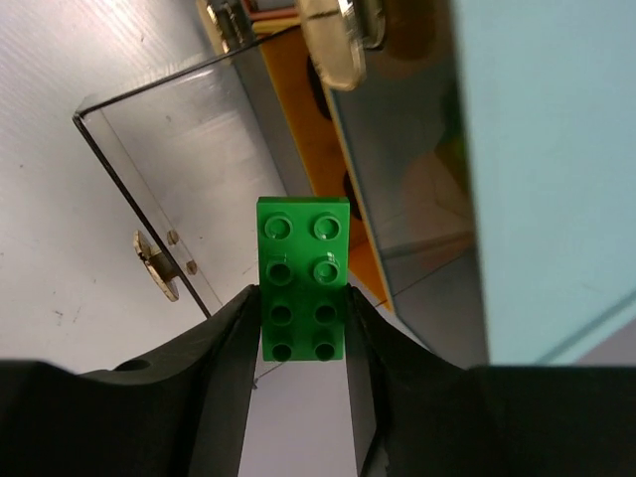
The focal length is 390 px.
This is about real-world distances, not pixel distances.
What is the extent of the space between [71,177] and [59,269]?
74mm

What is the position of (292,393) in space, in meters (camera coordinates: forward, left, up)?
(0.384, 0.025, -0.147)

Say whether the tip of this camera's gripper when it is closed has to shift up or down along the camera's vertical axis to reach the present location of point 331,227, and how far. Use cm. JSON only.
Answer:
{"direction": "up", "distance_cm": 2.2}

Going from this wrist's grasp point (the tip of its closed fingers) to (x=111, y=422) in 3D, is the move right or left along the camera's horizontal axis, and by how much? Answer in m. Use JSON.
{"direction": "left", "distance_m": 0.019}

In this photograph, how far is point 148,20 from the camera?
0.247 metres

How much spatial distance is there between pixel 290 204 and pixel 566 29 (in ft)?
0.291

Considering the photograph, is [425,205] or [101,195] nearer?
[425,205]

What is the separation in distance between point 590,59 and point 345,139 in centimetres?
8.9

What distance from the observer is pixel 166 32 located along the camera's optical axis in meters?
0.254

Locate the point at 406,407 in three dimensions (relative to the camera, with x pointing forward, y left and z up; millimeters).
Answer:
(48, -11, -20)

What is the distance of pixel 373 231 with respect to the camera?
0.647 ft

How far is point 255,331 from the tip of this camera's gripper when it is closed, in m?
0.026

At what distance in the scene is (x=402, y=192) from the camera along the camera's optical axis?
14.7cm

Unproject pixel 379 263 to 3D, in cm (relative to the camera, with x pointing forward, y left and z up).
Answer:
(21.5, -3.3, -1.1)

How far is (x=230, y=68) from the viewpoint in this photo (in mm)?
279

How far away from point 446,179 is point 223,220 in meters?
0.243

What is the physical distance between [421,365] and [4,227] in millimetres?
303

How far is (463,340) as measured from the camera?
0.534ft

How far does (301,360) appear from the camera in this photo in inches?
5.83

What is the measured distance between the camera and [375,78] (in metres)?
0.125

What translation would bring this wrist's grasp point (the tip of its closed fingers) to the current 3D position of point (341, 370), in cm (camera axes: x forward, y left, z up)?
(22.2, -2.8, -10.4)

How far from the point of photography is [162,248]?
0.181 m

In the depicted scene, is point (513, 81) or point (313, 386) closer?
point (513, 81)

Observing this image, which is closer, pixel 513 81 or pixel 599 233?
pixel 513 81

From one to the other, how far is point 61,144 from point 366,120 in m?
0.220

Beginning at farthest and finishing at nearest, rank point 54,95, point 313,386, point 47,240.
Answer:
point 313,386
point 47,240
point 54,95

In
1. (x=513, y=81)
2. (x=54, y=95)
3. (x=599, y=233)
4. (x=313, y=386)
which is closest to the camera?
(x=513, y=81)
